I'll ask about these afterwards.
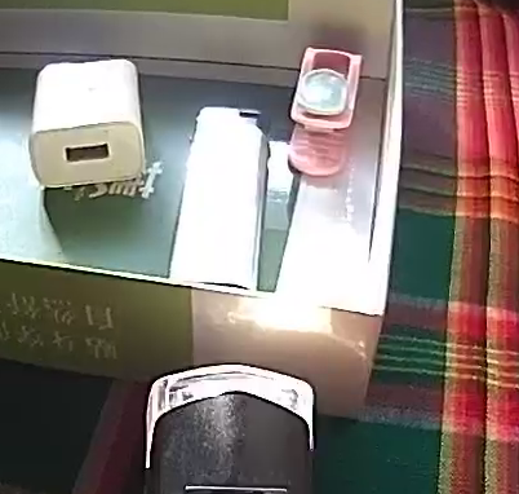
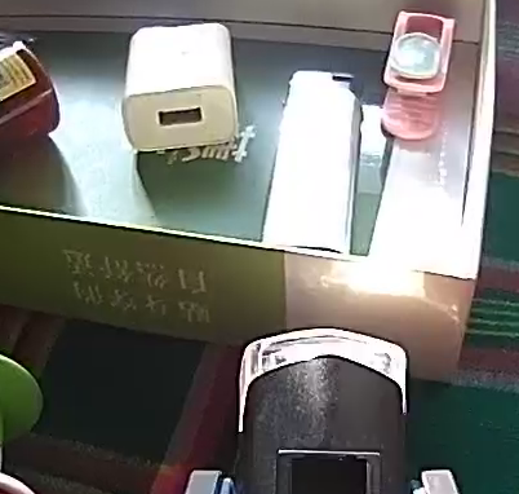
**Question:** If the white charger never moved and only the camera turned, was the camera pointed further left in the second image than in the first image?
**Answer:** Yes

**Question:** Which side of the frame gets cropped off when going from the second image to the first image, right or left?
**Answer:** Left

